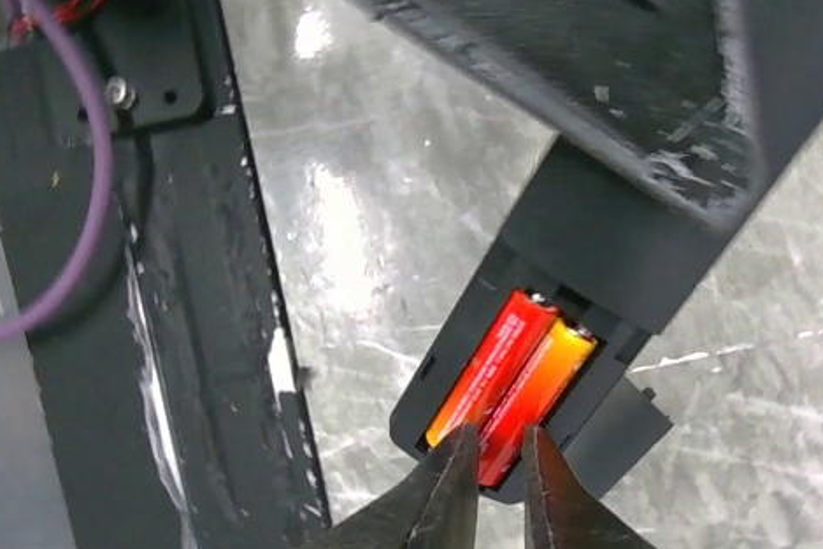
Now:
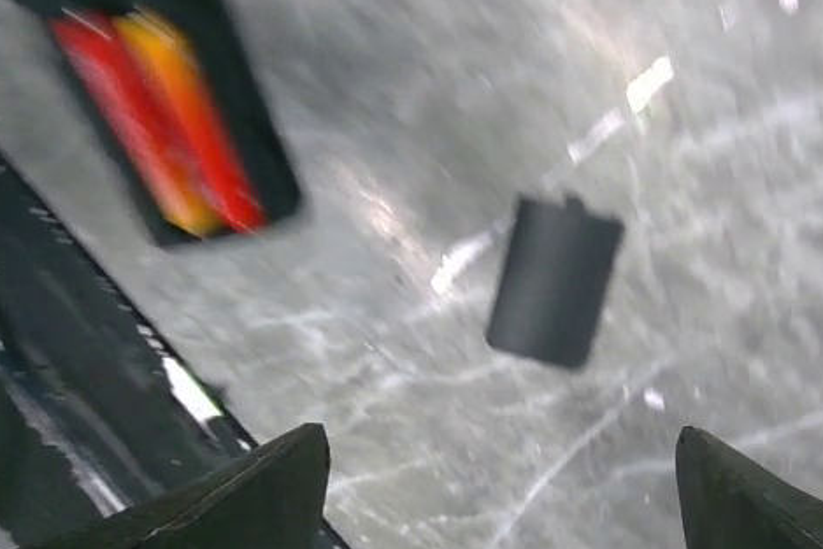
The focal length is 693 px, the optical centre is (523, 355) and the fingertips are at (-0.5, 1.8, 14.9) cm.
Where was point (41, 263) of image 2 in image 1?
[217, 197]
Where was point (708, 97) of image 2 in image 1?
[765, 377]
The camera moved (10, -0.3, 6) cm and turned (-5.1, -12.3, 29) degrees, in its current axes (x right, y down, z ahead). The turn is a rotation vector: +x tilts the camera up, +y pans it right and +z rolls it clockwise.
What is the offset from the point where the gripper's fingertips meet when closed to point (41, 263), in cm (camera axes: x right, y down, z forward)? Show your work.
In image 1: (217, 197)
Lens distortion: small
With the camera's turn undone = (217, 197) rotated by (5.1, 12.3, -29) degrees = (324, 272)
Shift in x = 324 - 41 = 283 px
Pixels from centre = 324 - 523 = -199 px
Depth = (focal length × move right - pixels from centre × move ahead) / shift = (693 × 10 - (-199) × 6) / 283 = (6930 - (-1194)) / 283 = 8124 / 283 = 28.7 cm
Right of the camera ≈ -20.3 cm
Down from the camera ≈ -3.9 cm
Offset = (right, down, depth) - fingertips = (-20.3, -3.9, 28.7) - (-0.5, 1.8, 14.9) = (-19.8, -5.7, 13.8) cm
Would closing now pinch that exact spot? no
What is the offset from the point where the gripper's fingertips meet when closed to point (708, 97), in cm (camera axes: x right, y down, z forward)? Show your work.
In image 1: (765, 377)
Lens distortion: small
With the camera's turn undone = (765, 377) rotated by (5.1, 12.3, -29) degrees = (906, 143)
Shift in x = 906 - 708 = 198 px
Pixels from centre = 906 - 523 = 383 px
Depth = (focal length × move right - pixels from centre × move ahead) / shift = (693 × 10 - 383 × 6) / 198 = (6930 - 2298) / 198 = 4632 / 198 = 23.4 cm
Right of the camera = (x - centre x) × depth / focal length = (708 - 523) × 23.4 / 693 = 6.2 cm
Down from the camera = (y - centre y) × depth / focal length = (97 - 355) × 23.4 / 693 = -8.7 cm
Offset = (right, down, depth) - fingertips = (6.2, -8.7, 23.4) - (-0.5, 1.8, 14.9) = (6.7, -10.5, 8.5) cm
Would closing now pinch that exact spot? no
